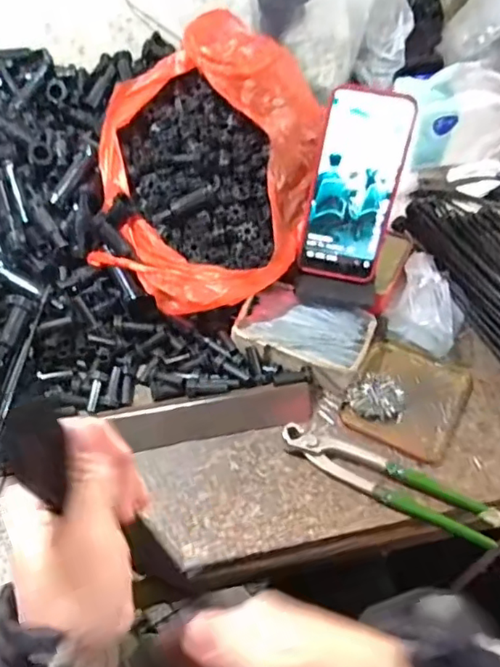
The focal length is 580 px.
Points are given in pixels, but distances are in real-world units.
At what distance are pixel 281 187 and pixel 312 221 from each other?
45 mm

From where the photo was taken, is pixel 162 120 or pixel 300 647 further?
pixel 162 120

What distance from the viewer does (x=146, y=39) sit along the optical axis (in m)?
0.796

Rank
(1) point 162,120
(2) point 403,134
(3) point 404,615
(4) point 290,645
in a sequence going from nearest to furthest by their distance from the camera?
(4) point 290,645
(3) point 404,615
(2) point 403,134
(1) point 162,120

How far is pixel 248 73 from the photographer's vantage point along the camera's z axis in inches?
23.42

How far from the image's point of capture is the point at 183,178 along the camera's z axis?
0.615 metres

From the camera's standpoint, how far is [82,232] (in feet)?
1.949

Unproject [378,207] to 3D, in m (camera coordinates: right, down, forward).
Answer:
(0.120, -0.114, 0.574)

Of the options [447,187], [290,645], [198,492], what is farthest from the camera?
[447,187]

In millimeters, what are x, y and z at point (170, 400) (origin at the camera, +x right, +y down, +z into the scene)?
(-76, 66, 549)

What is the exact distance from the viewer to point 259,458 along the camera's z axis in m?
0.521

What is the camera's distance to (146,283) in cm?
55.5

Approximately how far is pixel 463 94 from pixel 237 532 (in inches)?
22.67

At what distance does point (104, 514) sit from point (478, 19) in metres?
0.803

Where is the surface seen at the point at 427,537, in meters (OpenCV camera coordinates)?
(0.150, 0.174, 0.480)

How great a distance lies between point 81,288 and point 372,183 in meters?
0.292

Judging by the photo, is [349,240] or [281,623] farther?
[349,240]

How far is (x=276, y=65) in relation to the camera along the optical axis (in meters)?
0.608

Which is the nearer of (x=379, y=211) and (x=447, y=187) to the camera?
(x=379, y=211)

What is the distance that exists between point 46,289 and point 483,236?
482 millimetres

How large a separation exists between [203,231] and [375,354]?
0.219 metres

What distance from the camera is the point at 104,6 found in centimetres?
77.6

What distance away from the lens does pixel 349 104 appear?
1.816 ft
